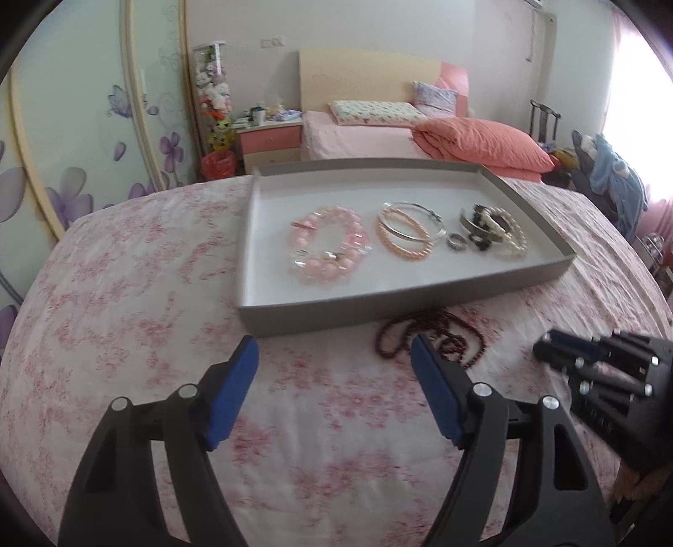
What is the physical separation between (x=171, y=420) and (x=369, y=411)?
0.359 feet

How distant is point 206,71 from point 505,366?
2090mm

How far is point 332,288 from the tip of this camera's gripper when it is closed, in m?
0.07

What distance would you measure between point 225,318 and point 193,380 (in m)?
0.05

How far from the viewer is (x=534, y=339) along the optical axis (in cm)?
16.0

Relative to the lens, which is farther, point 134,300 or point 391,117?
point 391,117

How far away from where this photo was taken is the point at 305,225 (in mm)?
226

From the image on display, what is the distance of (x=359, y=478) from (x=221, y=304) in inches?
6.03

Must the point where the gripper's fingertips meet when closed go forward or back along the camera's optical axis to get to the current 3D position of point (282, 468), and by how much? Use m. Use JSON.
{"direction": "back", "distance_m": 0.023}

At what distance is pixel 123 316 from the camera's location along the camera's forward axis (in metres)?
0.17

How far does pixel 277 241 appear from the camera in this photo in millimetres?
230

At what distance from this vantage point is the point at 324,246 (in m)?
0.22

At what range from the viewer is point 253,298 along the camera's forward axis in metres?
0.18

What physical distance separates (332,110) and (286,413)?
189.5 centimetres

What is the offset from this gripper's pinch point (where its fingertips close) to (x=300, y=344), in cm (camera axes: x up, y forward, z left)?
(-1.1, 3.3, 2.3)

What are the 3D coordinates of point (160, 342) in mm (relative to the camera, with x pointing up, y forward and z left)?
(-50, 156, 131)

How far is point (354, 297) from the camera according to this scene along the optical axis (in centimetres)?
14.8

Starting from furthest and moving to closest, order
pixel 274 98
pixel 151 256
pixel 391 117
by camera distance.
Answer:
pixel 274 98 > pixel 391 117 > pixel 151 256

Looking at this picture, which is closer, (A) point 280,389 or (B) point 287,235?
(A) point 280,389

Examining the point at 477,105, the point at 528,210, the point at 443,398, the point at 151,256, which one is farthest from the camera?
the point at 477,105

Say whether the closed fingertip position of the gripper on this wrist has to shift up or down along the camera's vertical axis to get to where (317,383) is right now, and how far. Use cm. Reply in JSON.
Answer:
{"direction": "down", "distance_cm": 3.0}

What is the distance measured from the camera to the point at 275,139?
5.251 feet

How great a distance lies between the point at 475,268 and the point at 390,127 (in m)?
1.59

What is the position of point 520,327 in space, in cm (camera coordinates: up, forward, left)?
(-4.3, 16.9, -15.1)

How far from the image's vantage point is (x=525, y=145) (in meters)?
0.93

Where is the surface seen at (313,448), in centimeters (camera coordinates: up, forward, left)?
(-9.5, 11.8, 1.2)

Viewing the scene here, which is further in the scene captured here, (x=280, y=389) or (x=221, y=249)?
(x=221, y=249)
